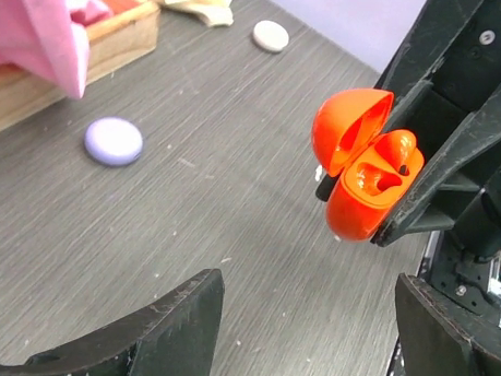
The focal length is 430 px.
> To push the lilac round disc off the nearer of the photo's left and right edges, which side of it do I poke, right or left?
Right.
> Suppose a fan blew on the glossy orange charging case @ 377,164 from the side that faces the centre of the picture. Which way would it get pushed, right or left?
Right.
